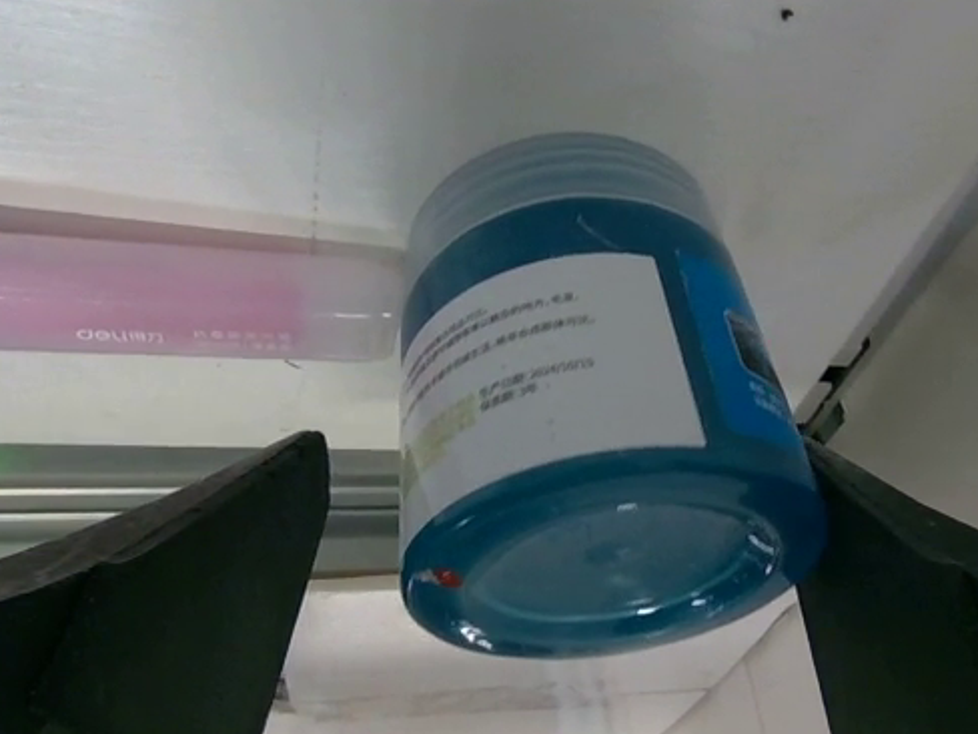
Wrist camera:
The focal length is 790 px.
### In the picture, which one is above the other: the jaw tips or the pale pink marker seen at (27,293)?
The pale pink marker seen at (27,293)

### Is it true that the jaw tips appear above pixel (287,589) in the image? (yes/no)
Yes

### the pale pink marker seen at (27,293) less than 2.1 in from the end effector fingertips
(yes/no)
No

